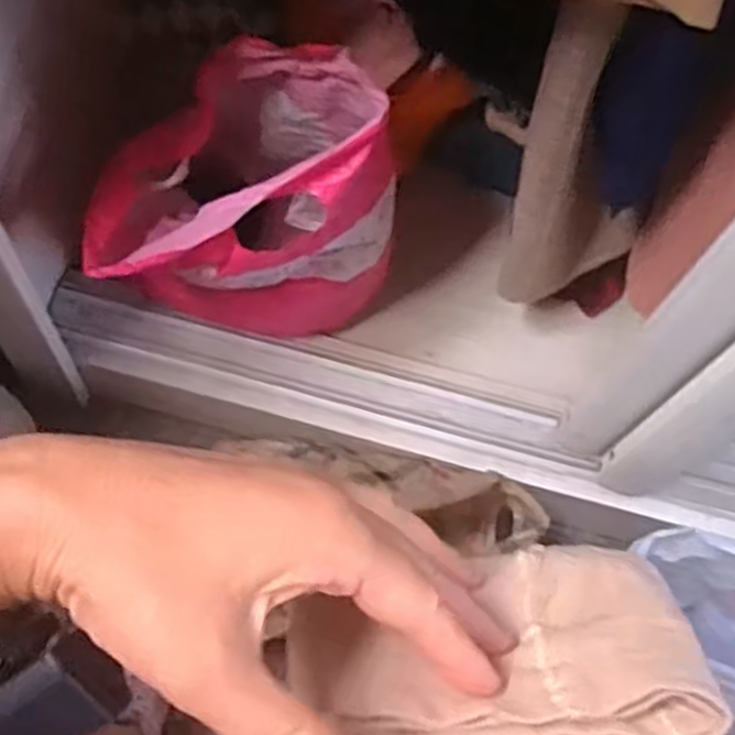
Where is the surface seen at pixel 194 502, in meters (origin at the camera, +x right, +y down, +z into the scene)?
(-0.051, 0.039, 0.255)

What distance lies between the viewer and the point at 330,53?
632 millimetres

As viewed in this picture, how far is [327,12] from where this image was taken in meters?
0.814

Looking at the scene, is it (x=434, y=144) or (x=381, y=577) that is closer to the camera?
(x=381, y=577)

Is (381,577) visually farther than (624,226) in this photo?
No

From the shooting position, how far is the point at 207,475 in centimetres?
26.2

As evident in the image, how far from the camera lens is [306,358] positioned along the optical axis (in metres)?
0.853

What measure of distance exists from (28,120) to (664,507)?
651mm

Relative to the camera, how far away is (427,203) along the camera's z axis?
3.234 feet

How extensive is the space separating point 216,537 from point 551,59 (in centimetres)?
40.2

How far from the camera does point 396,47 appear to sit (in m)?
0.790

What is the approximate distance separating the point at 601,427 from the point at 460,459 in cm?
14.5

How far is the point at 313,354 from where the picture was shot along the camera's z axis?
85.5 centimetres

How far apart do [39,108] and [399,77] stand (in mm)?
327

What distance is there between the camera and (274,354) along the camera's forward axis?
2.790ft

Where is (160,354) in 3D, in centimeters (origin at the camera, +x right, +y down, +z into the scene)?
(-20.2, -1.3, 83.6)

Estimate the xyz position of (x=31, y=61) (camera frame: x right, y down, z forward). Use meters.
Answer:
(-0.266, -0.243, 0.659)

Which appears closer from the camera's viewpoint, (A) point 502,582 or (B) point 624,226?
(A) point 502,582

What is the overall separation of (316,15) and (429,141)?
19.6 cm

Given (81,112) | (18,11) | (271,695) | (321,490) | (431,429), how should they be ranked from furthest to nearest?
(431,429)
(81,112)
(18,11)
(321,490)
(271,695)

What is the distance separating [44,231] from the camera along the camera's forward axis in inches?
30.59

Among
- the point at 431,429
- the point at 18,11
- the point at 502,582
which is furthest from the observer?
the point at 431,429

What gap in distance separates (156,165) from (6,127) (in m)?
0.120
